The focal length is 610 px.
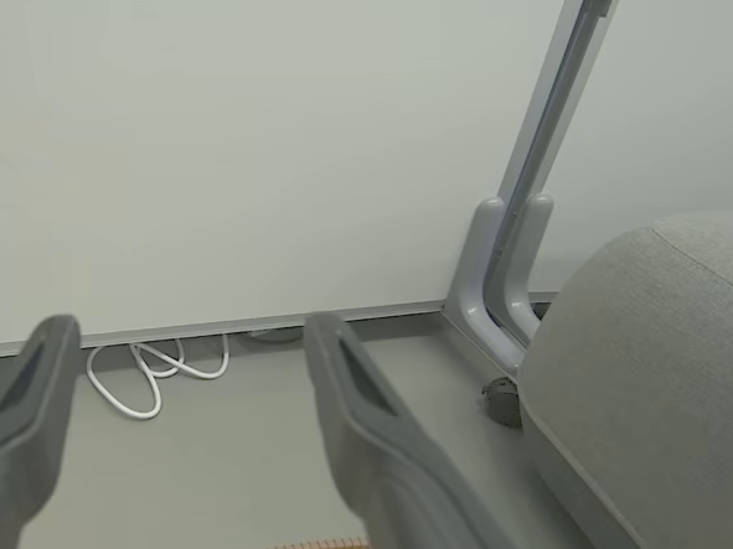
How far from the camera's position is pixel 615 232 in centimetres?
99.8

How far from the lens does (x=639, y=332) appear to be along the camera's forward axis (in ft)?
1.886

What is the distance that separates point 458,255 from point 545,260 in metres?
0.162

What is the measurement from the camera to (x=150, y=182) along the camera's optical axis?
0.621 metres

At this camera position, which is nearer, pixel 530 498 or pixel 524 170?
pixel 530 498

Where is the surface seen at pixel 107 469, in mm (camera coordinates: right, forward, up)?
(-280, 619, -217)

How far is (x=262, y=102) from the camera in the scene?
25.05 inches

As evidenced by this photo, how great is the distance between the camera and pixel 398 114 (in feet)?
2.365

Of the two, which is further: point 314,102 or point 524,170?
point 524,170

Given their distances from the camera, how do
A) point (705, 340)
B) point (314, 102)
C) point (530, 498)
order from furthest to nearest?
point (530, 498) → point (314, 102) → point (705, 340)

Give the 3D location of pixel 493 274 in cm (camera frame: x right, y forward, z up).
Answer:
(17.7, 95.3, -0.1)

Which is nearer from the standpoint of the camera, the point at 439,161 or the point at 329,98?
the point at 329,98

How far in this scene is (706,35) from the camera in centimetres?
85.4

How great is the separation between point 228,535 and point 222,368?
0.837ft

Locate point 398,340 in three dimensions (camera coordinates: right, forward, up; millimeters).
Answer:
(46, 952, -100)

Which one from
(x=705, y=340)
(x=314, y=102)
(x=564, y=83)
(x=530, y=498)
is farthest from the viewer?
(x=564, y=83)

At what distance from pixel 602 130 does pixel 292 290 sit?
17.77 inches

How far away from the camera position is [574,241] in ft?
3.220

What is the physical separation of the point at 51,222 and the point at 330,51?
0.345m

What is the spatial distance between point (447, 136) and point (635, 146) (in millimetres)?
297

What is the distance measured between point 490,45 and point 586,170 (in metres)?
0.263

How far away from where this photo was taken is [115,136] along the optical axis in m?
0.579

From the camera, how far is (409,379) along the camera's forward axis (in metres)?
0.874
